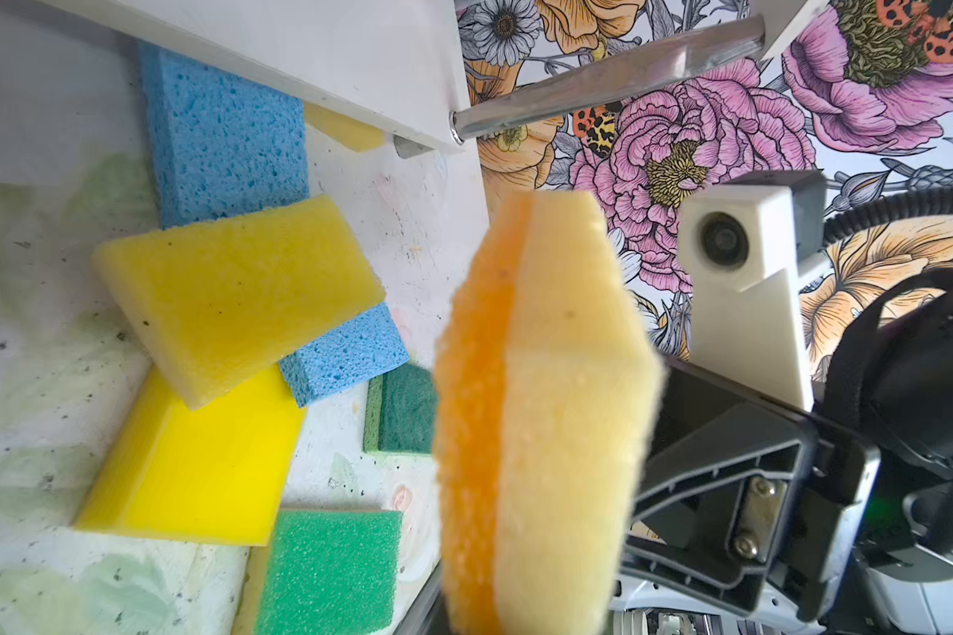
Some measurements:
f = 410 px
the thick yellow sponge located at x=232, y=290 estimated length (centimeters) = 11.4
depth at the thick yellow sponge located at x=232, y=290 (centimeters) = 19.0
